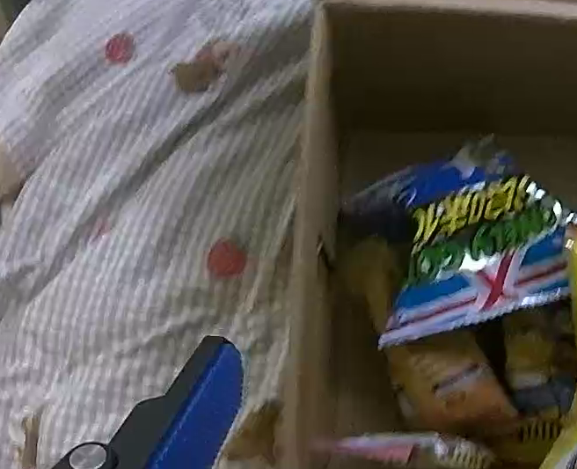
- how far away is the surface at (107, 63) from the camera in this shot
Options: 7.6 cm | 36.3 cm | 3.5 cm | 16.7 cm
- 36.3 cm
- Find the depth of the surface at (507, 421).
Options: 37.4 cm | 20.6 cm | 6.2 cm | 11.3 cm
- 20.6 cm
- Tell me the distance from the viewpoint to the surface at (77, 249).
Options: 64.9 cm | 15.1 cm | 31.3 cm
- 31.3 cm
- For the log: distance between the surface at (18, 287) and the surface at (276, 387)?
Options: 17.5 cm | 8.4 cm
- 17.5 cm
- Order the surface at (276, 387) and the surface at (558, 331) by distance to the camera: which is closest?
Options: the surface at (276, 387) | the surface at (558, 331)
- the surface at (558, 331)
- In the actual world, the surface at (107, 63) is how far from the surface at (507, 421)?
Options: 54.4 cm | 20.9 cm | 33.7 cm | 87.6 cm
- 33.7 cm
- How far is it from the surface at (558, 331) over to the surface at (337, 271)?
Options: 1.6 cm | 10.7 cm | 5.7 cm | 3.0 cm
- 10.7 cm
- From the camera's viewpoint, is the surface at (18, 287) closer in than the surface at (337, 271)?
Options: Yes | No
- No
